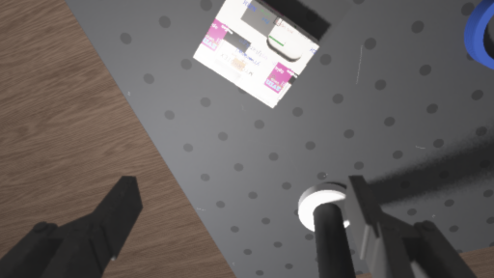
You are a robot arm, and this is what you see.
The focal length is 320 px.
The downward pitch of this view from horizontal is 60 degrees.
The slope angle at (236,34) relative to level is 0 degrees.
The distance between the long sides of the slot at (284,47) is 24mm.
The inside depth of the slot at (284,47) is 7mm.
